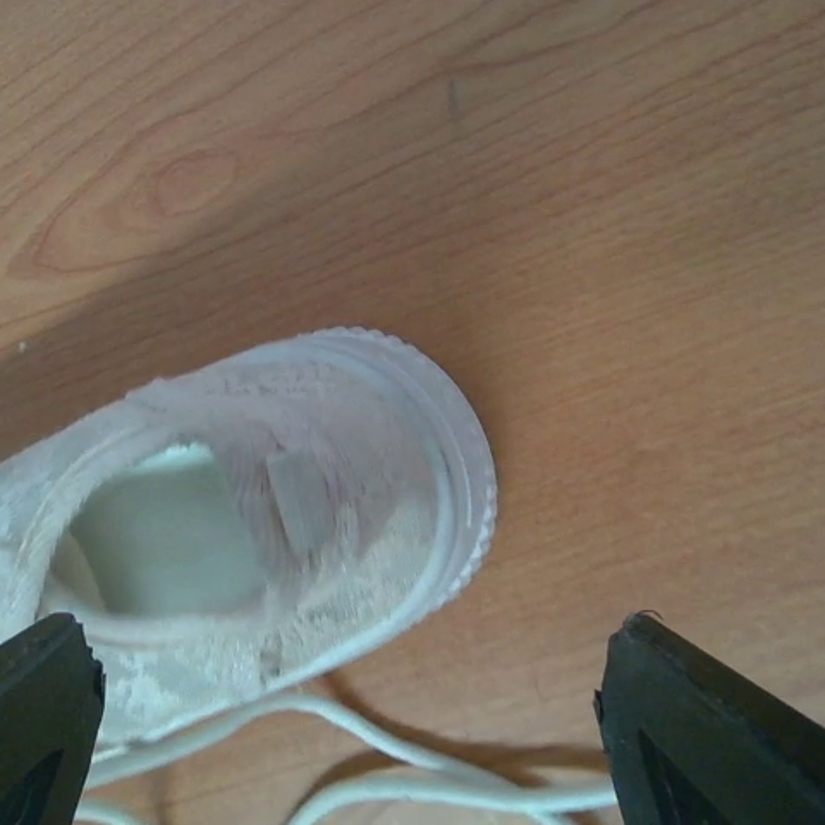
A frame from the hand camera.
Advance the TCP 2.4 inches along its approach direction: would it remain short of the small printed tongue label? -> No.
Is the gripper's aim off the small printed tongue label by no more than 1 inch? -> Yes.
